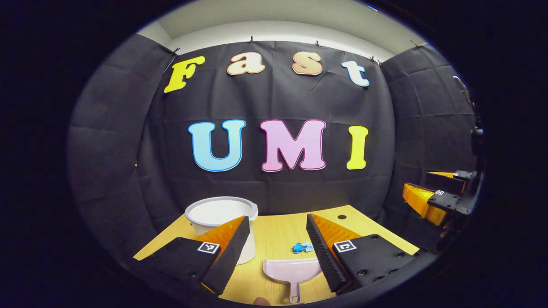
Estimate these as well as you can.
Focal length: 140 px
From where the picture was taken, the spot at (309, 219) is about 0.13 m away.
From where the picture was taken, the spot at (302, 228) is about 0.59 m away.
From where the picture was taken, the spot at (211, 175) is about 0.66 m away.
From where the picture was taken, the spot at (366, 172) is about 0.70 m away.
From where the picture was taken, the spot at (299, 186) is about 0.69 m away.
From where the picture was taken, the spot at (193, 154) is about 0.64 m away.
